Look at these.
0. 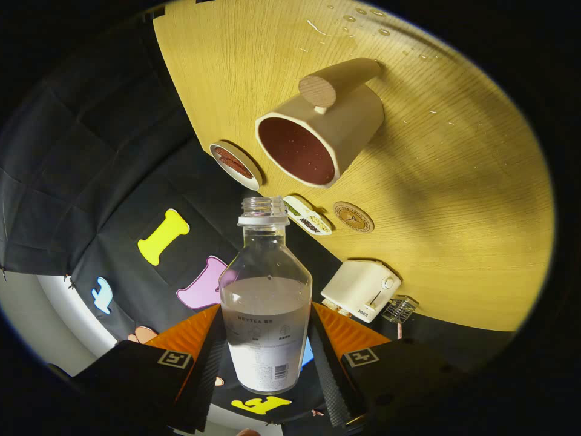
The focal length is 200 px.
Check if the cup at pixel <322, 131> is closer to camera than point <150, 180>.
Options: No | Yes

Yes

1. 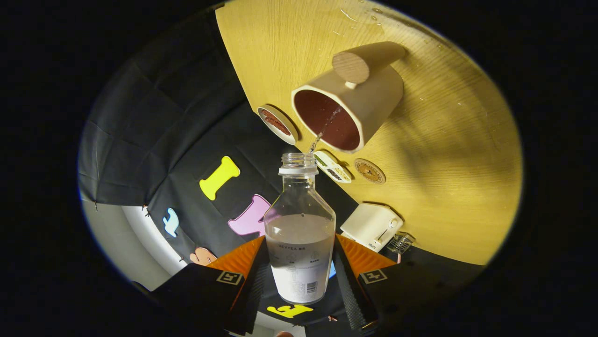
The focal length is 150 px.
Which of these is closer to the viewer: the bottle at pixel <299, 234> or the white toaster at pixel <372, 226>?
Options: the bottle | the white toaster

the bottle

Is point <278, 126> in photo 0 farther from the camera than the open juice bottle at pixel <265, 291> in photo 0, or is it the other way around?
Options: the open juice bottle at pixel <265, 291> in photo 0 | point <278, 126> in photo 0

point <278, 126> in photo 0

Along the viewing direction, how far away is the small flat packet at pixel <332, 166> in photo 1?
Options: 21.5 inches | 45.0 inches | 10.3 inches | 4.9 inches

21.5 inches

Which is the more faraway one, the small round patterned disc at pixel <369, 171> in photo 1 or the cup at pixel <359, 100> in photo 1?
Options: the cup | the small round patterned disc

the small round patterned disc

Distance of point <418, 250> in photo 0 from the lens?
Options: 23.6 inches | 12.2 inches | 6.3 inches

12.2 inches

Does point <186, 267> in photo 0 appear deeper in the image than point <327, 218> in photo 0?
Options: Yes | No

Yes

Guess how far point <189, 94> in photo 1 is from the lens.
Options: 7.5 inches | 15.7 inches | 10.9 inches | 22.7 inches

22.7 inches

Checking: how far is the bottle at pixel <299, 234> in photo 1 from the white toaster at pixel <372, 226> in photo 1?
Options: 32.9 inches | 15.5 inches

15.5 inches

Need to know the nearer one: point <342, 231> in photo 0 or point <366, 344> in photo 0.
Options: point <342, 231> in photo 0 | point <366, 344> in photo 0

point <366, 344> in photo 0

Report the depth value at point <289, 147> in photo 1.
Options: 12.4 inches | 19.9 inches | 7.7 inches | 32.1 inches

32.1 inches

